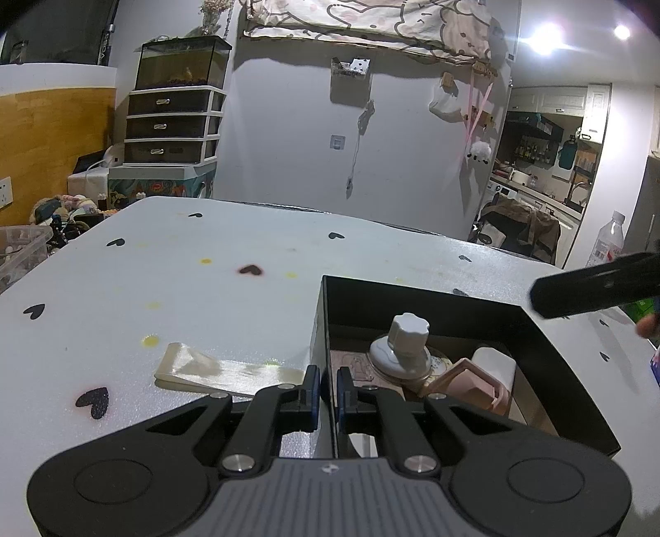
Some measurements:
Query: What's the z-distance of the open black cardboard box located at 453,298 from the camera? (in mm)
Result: 252 millimeters
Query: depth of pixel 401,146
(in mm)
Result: 1087 millimeters
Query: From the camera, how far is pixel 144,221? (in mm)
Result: 448 millimeters
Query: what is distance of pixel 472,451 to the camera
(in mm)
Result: 61 millimeters
